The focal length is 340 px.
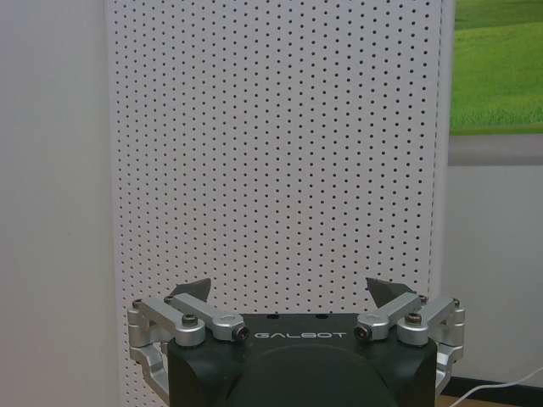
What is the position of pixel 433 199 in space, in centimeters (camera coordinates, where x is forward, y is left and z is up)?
(47.1, -22.5, 1.4)

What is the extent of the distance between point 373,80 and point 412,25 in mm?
86

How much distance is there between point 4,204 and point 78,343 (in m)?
0.32

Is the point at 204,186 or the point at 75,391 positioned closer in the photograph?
the point at 204,186

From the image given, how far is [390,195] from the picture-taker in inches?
18.73

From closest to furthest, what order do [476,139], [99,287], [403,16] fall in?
[403,16]
[99,287]
[476,139]

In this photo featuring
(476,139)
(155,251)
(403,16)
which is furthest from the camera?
(476,139)

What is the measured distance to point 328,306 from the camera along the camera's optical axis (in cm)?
50.9

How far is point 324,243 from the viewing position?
1.643 ft

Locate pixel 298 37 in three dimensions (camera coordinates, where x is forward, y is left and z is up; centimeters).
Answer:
(48.2, -3.5, 25.0)

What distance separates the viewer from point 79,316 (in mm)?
656

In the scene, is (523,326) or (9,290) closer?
(9,290)

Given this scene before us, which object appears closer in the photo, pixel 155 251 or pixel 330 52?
pixel 330 52

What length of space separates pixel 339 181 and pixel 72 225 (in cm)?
51.3

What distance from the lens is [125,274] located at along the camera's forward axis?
0.58 metres

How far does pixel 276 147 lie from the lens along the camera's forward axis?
50.3 cm

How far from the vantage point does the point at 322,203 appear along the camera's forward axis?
1.627ft

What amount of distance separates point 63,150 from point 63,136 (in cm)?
2.5

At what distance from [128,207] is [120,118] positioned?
150mm

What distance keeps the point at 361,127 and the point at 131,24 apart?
408mm

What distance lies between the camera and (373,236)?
48.5 centimetres

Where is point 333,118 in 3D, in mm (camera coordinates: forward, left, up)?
(482, -86, 132)

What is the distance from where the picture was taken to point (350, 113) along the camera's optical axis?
47.7cm
